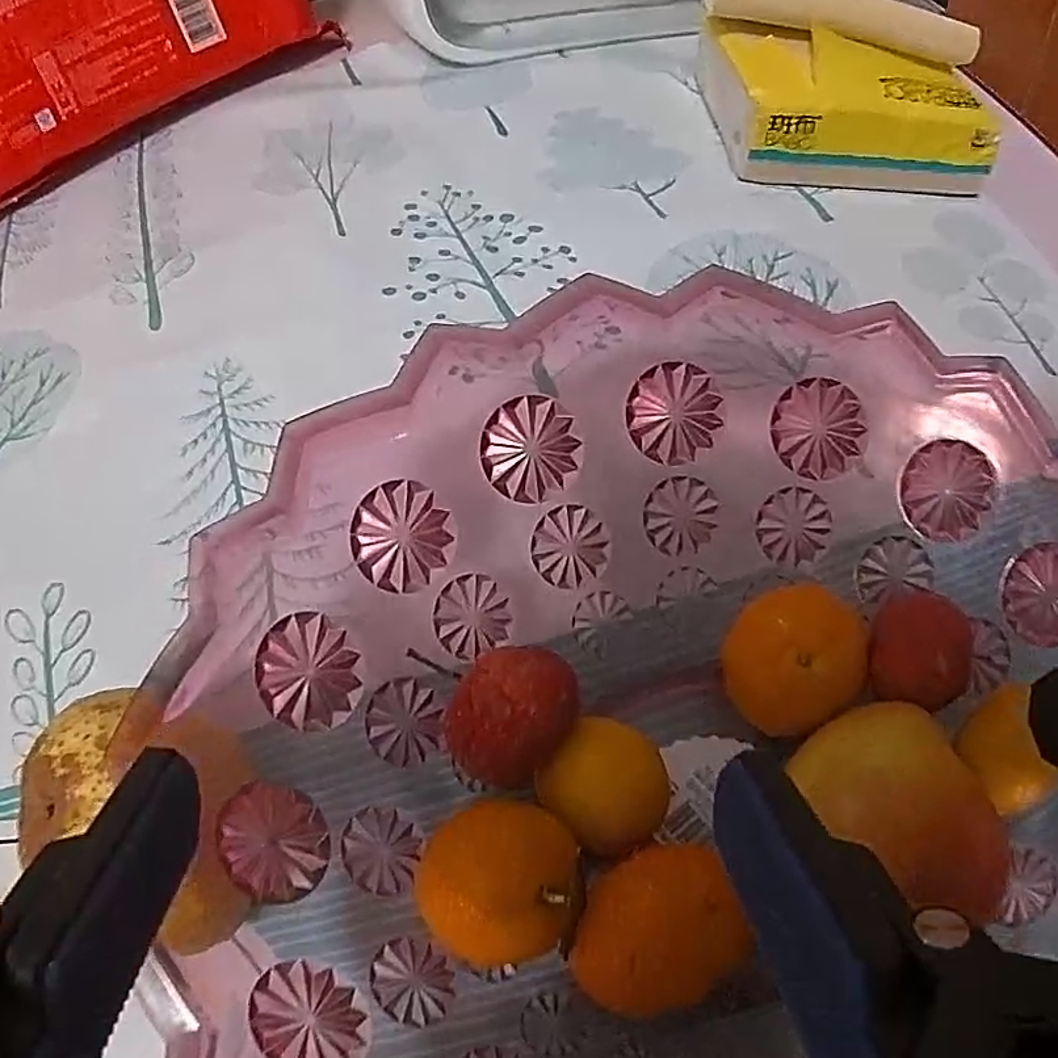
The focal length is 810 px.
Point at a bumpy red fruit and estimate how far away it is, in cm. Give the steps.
Location: (513, 706)
Edge pixels: (465, 772), (554, 654)
Size in the image = √((554 − 465)² + (772 − 654)²) = 148 px
Physical size ≈ 3.6 cm
Depth = focal length × physical size / size in the image = 810 × 3.6 / 148 = 19.7 cm
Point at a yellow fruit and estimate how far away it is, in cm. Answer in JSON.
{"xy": [608, 784], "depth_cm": 18.3}
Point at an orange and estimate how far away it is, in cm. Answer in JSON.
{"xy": [499, 885], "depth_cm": 16.4}
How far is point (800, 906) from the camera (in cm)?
8.2
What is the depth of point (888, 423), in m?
0.20
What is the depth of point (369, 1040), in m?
0.16
